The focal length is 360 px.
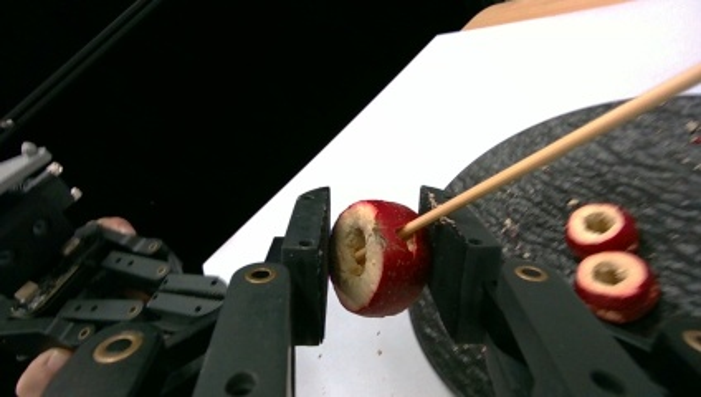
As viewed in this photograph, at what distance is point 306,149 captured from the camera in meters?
1.046

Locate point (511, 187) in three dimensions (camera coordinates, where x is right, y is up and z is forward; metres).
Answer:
(0.111, 0.007, 0.246)

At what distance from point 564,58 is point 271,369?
1.266 feet

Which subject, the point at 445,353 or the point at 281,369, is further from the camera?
the point at 445,353

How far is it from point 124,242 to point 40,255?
0.044 meters

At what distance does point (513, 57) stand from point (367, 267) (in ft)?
1.285

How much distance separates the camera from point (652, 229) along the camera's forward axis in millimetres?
176

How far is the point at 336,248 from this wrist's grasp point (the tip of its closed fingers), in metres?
0.021

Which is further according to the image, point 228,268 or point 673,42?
point 228,268

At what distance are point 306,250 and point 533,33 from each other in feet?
1.438

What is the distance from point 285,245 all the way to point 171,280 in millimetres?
121

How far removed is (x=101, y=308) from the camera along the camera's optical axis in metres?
0.168

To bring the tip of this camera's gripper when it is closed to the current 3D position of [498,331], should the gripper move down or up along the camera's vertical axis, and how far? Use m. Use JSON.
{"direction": "down", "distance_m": 0.019}

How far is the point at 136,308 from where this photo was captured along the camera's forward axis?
163mm

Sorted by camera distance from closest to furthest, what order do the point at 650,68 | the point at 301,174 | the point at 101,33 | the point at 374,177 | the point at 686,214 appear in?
the point at 686,214 < the point at 650,68 < the point at 374,177 < the point at 301,174 < the point at 101,33

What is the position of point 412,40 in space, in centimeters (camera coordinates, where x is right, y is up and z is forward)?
(18.9, 47.6, 108.2)

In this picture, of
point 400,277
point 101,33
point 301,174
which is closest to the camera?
point 400,277

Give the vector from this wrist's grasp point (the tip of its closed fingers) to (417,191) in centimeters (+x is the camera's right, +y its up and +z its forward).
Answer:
(5.4, 1.3, 22.5)

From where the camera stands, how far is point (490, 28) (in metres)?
0.483

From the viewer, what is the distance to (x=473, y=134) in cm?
34.2

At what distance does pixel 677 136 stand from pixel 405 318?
189 millimetres

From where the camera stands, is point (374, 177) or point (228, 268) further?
point (228, 268)

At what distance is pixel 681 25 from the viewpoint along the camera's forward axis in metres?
0.269

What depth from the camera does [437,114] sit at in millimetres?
415

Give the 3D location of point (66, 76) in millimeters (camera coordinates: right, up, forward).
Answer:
(-642, 275, 809)

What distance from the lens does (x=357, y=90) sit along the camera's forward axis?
105.2 centimetres

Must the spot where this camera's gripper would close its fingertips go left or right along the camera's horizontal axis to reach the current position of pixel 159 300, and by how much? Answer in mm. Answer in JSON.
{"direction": "left", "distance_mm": 94}
